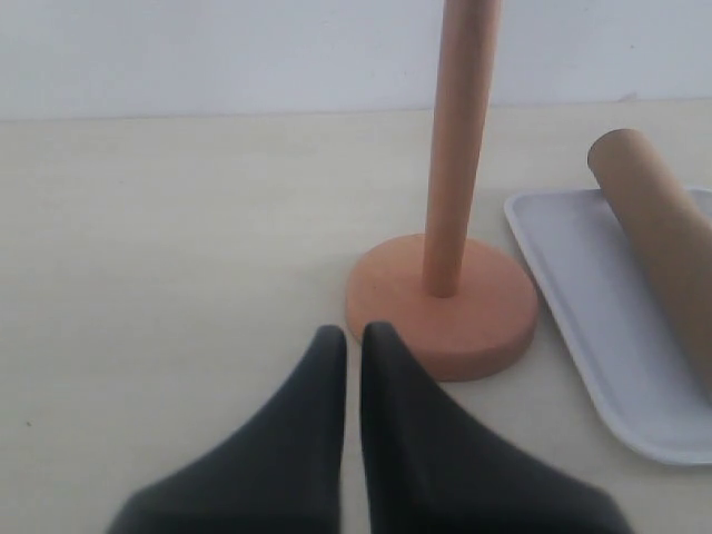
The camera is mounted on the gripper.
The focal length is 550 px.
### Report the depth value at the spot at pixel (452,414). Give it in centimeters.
roughly 8.0 cm

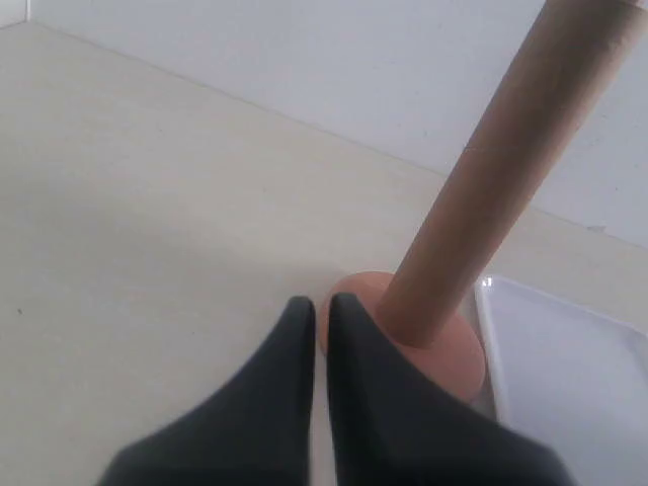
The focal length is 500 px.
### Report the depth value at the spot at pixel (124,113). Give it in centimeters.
roughly 55.9 cm

